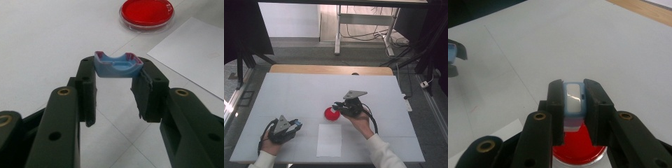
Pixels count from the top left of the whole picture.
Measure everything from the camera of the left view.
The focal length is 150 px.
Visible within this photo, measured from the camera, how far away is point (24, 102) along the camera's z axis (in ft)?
0.531

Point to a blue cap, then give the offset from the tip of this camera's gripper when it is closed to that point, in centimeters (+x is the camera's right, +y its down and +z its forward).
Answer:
(117, 65), offset (0.3, -0.5, -3.1)

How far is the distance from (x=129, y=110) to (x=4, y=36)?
227 millimetres

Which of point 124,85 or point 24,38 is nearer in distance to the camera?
point 124,85

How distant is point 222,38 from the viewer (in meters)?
0.205

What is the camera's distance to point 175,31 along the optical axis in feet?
0.712

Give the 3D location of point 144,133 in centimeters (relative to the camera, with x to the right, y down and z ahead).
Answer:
(2.9, 4.5, 13.9)

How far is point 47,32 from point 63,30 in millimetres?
25

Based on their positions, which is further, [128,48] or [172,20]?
[172,20]

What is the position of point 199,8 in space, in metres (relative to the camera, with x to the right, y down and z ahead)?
(0.139, -0.121, 0.247)

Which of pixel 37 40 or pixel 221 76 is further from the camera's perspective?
pixel 37 40

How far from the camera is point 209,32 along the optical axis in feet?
0.697

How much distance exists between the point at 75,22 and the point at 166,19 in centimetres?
13.9

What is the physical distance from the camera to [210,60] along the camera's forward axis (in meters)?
0.184

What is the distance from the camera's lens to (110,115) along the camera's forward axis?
0.150 metres

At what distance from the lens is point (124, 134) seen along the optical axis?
0.457ft

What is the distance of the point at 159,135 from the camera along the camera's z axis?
5.43 inches

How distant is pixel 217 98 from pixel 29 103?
0.197 meters
